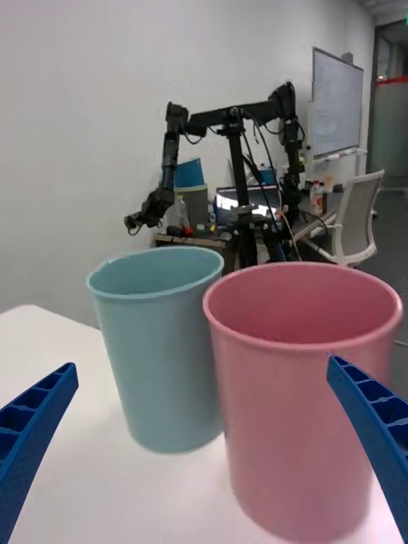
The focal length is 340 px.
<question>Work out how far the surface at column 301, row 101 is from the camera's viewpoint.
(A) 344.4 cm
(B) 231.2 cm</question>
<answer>(A)</answer>
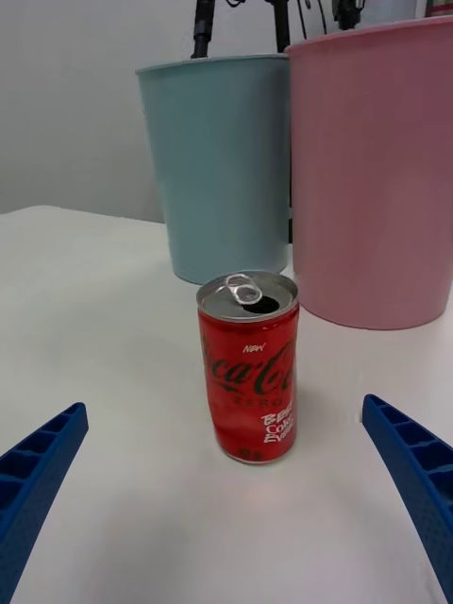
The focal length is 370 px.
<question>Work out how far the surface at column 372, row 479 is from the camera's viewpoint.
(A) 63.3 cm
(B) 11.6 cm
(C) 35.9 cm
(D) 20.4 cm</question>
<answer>(D)</answer>
